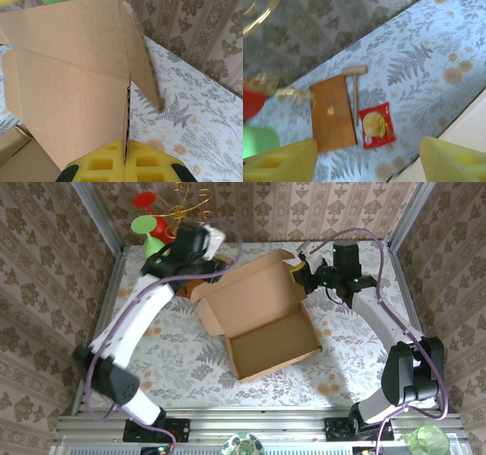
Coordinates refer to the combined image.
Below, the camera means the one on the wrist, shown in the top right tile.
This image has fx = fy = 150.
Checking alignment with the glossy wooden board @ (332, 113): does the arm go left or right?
left

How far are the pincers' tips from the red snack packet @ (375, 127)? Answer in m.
around 0.285 m

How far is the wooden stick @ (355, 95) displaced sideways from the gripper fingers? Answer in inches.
1.3 in left

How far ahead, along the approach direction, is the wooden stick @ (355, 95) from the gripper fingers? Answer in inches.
around 11.9 in

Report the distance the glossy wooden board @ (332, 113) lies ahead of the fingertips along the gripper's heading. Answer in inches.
around 10.9 in

